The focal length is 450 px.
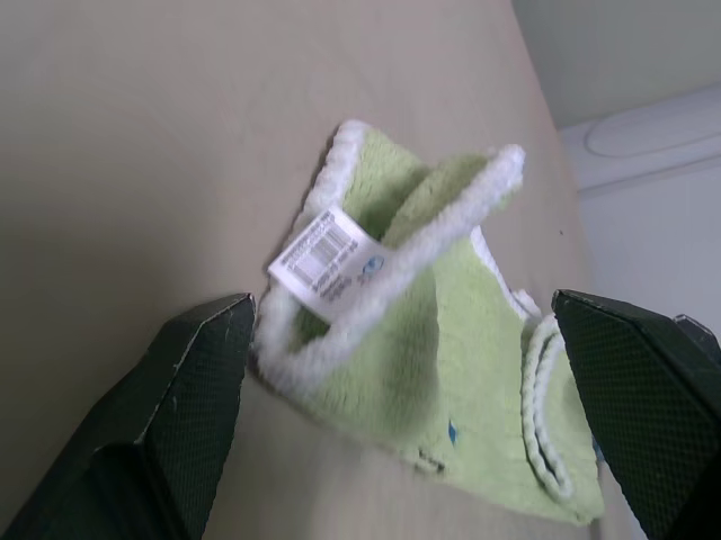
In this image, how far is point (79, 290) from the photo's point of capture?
2.81 inches

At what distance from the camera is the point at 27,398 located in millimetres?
64

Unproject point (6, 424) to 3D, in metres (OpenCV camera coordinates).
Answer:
(-0.050, 0.022, 0.061)

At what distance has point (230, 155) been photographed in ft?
0.35

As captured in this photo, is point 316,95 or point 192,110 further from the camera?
point 316,95

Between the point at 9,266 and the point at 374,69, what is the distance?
0.16 metres

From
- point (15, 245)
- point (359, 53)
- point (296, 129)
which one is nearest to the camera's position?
point (15, 245)

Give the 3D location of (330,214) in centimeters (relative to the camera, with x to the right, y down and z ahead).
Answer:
(-0.8, -1.5, 12.0)

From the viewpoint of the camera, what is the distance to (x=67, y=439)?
6.7cm

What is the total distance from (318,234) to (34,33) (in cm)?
6.9

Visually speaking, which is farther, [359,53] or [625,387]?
[359,53]

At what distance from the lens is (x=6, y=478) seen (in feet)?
0.20

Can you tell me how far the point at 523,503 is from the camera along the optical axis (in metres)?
0.24

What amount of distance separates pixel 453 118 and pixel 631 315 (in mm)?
224

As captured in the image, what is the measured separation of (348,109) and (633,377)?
12.7cm

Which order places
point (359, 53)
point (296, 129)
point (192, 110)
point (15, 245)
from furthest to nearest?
point (359, 53), point (296, 129), point (192, 110), point (15, 245)

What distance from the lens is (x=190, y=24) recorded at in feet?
0.34

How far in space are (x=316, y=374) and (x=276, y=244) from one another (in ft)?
0.11

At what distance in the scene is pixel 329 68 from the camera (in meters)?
0.15

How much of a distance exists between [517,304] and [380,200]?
6.47 inches

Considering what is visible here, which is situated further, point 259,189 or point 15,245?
point 259,189

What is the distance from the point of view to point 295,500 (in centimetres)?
10.2

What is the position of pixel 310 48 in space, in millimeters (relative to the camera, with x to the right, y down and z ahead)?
(-17, -74, 147)
